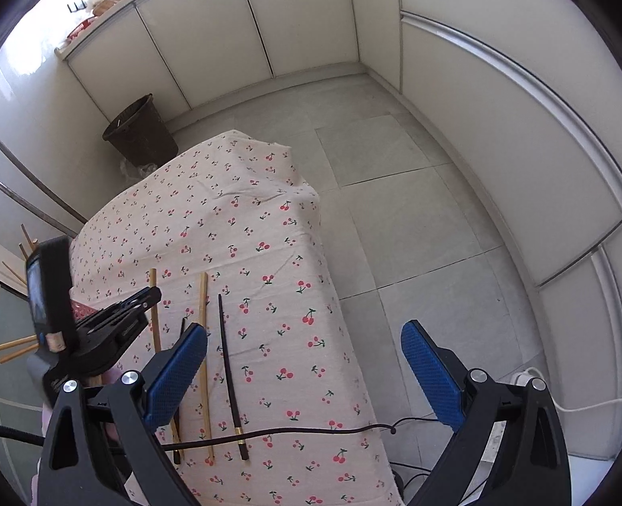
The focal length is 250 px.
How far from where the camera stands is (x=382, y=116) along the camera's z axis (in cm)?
77.3

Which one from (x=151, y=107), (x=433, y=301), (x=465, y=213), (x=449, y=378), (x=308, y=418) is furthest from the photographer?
(x=151, y=107)

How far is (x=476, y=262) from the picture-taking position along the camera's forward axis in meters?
0.495

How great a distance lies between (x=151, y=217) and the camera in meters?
0.361

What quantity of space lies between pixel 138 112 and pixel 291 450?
40.35 inches

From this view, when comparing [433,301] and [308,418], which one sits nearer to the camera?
[308,418]

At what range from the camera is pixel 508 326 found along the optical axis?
1.358 feet

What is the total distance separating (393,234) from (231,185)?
386mm

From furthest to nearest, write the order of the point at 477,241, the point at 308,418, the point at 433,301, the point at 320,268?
the point at 477,241 > the point at 433,301 > the point at 320,268 > the point at 308,418

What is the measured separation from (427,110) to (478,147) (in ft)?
0.789

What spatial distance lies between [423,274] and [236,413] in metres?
0.461

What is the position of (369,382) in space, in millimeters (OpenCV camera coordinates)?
(117, 257, 435)

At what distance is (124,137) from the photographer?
64.7 centimetres

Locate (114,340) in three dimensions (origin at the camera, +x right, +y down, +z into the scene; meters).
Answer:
(-0.141, 0.062, 0.128)

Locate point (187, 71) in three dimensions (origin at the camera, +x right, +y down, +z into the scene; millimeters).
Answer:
(-509, -765, 728)

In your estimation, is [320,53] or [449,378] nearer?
[449,378]

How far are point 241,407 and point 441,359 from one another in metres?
0.227

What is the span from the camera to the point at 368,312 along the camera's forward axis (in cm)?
49.8

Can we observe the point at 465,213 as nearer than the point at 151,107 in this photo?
Yes

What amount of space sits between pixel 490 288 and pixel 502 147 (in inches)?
12.53

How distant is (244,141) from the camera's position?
16.39 inches

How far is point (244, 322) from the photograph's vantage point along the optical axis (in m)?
0.263

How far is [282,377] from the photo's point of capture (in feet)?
0.751
